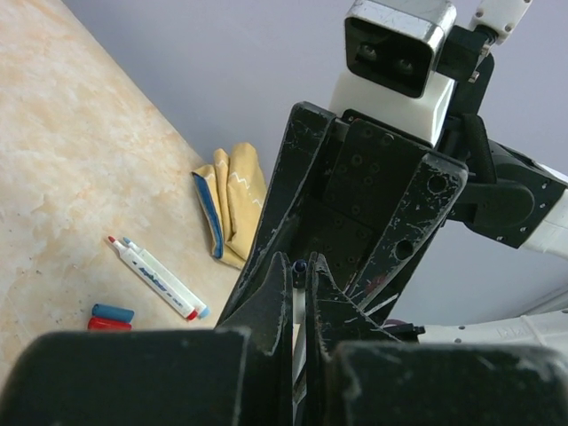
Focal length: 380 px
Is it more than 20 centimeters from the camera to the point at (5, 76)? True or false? True.
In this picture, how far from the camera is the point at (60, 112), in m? Roughly 0.419 meters.
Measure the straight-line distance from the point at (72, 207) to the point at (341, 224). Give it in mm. Roughly 281 millimeters.
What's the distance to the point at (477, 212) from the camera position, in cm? Roughly 24.7 centimeters.
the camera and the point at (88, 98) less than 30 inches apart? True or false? True.
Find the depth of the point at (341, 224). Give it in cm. Roughly 18.4 centimeters.
